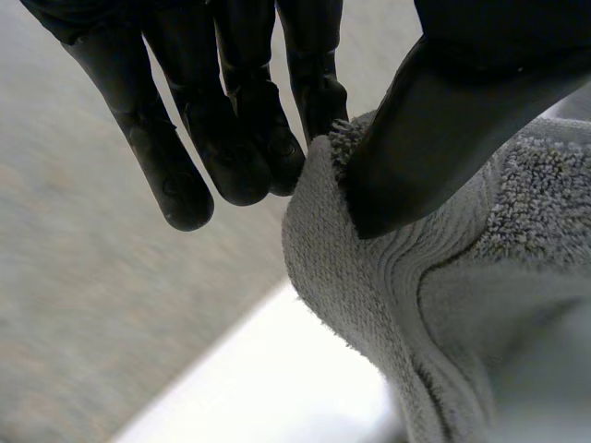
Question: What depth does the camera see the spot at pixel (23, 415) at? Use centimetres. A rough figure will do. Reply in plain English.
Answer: In camera coordinates, the spot at pixel (23, 415) has a depth of 58 centimetres.

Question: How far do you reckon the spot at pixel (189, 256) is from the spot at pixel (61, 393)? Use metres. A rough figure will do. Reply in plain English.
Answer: The spot at pixel (189, 256) and the spot at pixel (61, 393) sit about 0.30 metres from each other.

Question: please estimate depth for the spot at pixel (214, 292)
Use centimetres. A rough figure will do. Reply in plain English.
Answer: The spot at pixel (214, 292) is at a depth of 70 centimetres.

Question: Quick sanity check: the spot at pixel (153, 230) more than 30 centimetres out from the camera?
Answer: Yep

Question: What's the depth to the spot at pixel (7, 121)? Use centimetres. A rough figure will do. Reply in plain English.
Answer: Along the camera's viewing axis, the spot at pixel (7, 121) is 54 centimetres out.

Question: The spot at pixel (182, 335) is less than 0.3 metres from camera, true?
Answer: Nope

